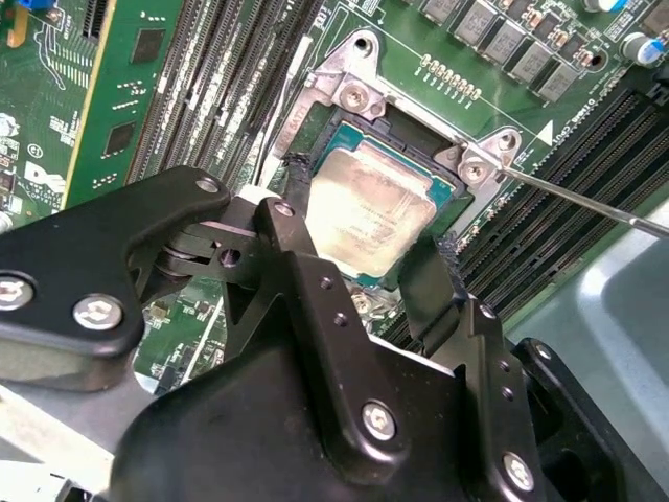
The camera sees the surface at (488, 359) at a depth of 9 cm.
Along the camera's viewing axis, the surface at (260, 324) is 9 cm out.
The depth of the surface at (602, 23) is 12 cm.
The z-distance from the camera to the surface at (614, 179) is 14 cm.
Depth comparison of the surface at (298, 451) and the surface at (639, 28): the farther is the surface at (639, 28).
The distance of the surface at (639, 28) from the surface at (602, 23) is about 1 cm.
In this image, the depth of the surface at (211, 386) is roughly 6 cm.
